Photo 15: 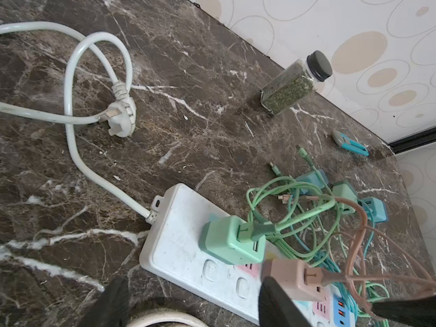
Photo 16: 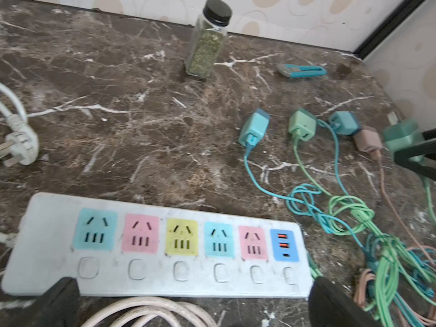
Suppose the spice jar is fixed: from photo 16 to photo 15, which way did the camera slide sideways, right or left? left
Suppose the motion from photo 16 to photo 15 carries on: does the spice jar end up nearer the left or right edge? right
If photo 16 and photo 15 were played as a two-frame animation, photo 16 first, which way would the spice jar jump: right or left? right
